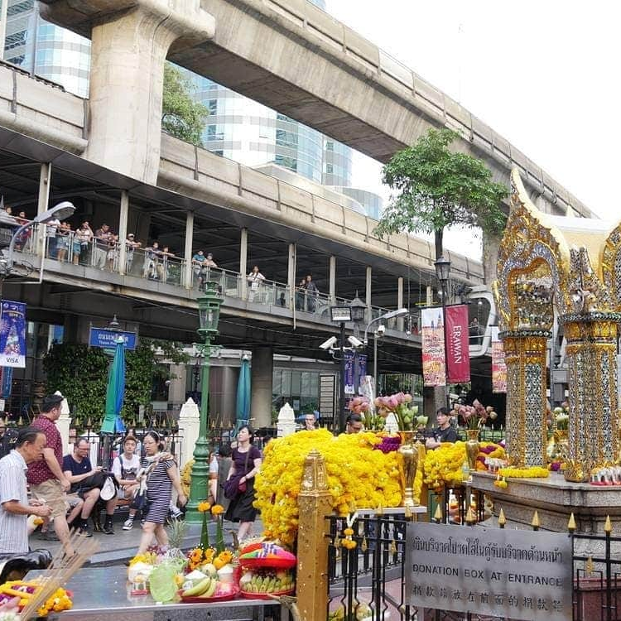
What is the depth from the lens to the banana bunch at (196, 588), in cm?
614.8
